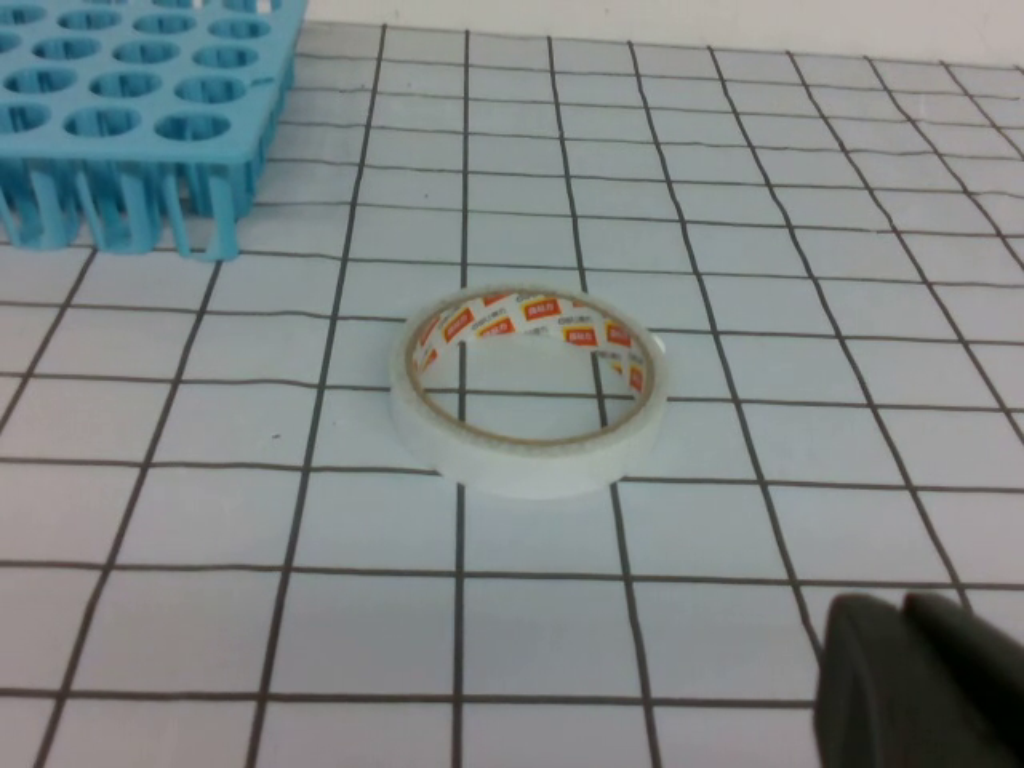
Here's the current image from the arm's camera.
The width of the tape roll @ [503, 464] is 9cm.
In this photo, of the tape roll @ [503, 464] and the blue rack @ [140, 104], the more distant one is the blue rack.
